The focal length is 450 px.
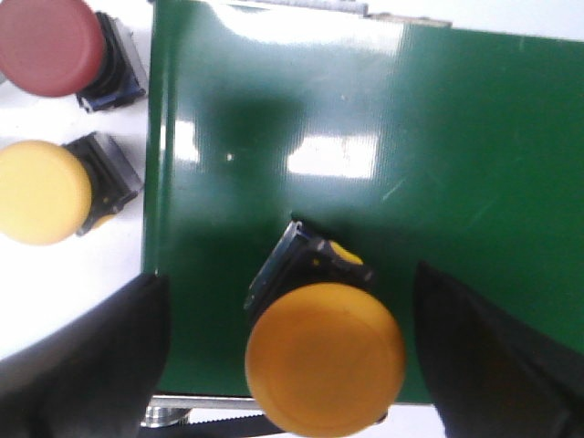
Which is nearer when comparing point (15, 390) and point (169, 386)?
point (15, 390)

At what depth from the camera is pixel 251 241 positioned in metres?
0.18

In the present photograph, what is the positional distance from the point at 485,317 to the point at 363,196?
92 millimetres

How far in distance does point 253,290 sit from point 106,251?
110 mm

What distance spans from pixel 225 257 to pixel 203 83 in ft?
0.22

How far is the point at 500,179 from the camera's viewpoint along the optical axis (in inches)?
7.03

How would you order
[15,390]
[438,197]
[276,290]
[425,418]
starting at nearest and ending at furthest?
[15,390] < [276,290] < [438,197] < [425,418]

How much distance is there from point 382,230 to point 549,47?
0.307 ft

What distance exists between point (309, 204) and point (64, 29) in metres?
0.11

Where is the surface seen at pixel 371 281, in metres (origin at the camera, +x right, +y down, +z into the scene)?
(0.032, 0.034, 0.182)

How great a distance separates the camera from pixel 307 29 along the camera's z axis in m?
0.17

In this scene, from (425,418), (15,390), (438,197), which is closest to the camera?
(15,390)

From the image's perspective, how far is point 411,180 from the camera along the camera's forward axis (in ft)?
0.58

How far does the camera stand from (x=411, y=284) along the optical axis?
18.3 centimetres

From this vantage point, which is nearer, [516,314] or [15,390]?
[15,390]

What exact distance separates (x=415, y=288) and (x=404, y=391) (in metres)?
0.08

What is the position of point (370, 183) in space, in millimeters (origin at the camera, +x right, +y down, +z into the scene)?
(30, -6, 176)

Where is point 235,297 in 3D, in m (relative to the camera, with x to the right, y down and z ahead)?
(-0.023, 0.039, 0.179)

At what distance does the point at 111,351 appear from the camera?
8.5 cm

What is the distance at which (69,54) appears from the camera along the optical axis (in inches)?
6.22

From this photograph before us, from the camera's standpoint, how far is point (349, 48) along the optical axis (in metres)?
0.17

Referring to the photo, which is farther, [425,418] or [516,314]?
[425,418]

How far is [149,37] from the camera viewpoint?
228 millimetres
